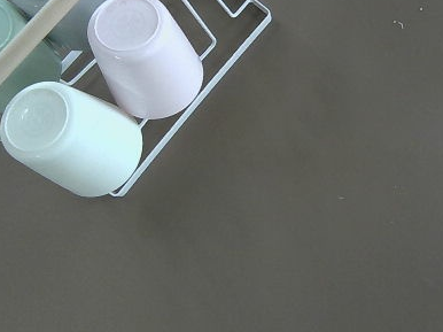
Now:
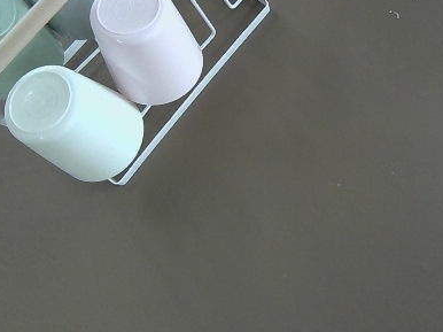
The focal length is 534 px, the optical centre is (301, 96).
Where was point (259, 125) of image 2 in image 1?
[260, 137]
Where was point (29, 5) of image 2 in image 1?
[25, 18]
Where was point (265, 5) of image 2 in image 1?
[267, 14]
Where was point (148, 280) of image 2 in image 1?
[147, 294]
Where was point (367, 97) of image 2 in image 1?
[370, 108]
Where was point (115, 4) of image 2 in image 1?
[113, 19]
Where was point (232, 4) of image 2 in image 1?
[233, 12]
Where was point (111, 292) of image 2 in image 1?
[110, 305]
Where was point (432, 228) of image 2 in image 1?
[434, 243]
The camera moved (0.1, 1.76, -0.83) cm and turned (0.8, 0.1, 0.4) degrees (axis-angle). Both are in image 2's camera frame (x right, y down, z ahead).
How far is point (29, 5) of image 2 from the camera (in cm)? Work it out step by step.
Match in image 1: (25, 18)
Lens distortion: small
With the camera's turn undone = (25, 18) rotated by (-0.8, -0.1, -0.4) degrees = (24, 27)
Shift in y = 27 - 5 = 22 px
Pixels from centre = 27 - 96 = -69 px
Depth = (focal length * move down - pixels from centre * move ahead) / shift = (534 * 1.76 - (-69) * (-0.83)) / 22 = (939.84 - 57.27) / 22 = 882.57 / 22 = 40.1 cm
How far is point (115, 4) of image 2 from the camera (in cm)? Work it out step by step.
Match in image 1: (113, 19)
Lens distortion: small
With the camera's turn undone = (113, 19) rotated by (-0.8, -0.1, -0.4) degrees = (112, 28)
Shift in y = 28 - 4 = 24 px
Pixels from centre = 28 - 96 = -68 px
Depth = (focal length * move down - pixels from centre * move ahead) / shift = (534 * 1.76 - (-68) * (-0.83)) / 24 = (939.84 - 56.44) / 24 = 883.4 / 24 = 36.8 cm
